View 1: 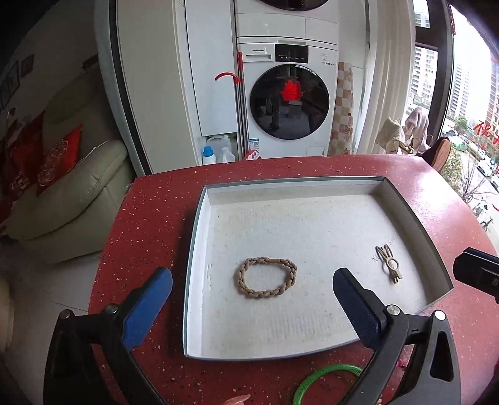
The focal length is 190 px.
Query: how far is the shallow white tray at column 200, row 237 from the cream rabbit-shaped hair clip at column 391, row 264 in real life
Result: Around 22.9 centimeters.
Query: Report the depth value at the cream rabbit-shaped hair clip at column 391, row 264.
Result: Around 18.0 centimeters.
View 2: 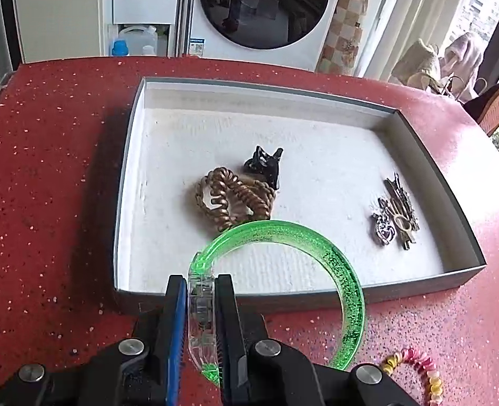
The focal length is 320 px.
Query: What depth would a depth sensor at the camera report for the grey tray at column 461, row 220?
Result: Around 25.6 centimeters.
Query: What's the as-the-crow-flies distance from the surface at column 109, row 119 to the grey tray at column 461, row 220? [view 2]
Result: Around 34.5 centimeters.
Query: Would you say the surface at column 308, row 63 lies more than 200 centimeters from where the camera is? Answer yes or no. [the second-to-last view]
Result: No.
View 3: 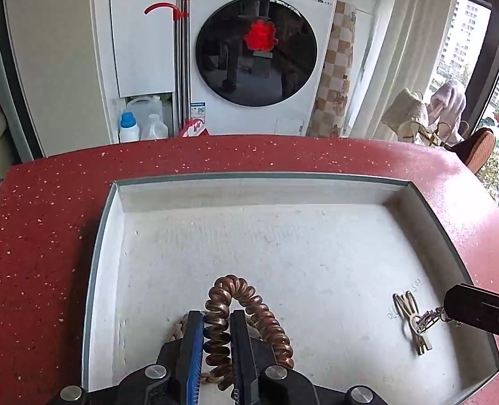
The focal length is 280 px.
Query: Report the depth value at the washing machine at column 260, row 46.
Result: Around 96.7 centimeters.
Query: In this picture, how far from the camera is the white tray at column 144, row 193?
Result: Around 20.9 centimeters.
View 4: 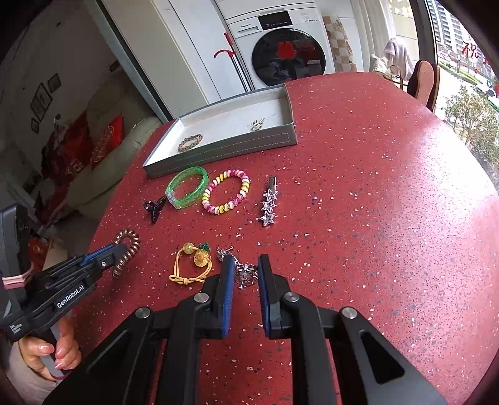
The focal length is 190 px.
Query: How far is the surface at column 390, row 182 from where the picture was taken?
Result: Around 17.0 centimeters.
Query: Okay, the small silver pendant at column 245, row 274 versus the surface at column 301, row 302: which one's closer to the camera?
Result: The surface at column 301, row 302.
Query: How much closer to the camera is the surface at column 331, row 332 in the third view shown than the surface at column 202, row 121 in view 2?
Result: 13.3 centimeters.
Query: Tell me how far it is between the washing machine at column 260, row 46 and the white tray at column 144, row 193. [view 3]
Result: Around 98.6 centimeters.
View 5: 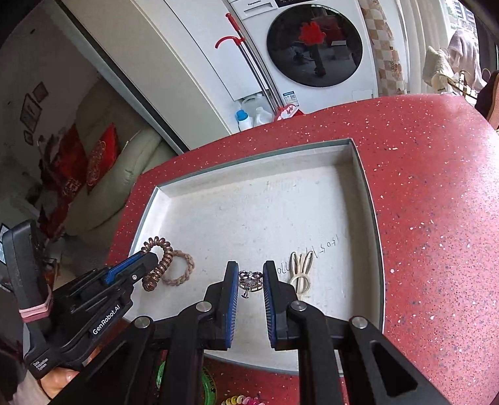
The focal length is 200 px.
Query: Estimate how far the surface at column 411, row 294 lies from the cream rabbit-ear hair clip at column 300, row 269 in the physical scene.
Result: Around 10.3 centimeters.
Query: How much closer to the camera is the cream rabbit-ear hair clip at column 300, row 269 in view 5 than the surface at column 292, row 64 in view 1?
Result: 64.3 centimeters.
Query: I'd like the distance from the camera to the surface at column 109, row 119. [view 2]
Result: Around 28.1 centimeters.
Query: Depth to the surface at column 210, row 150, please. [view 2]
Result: Around 27.5 centimeters.
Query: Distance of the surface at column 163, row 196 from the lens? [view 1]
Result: Around 30.5 centimeters.
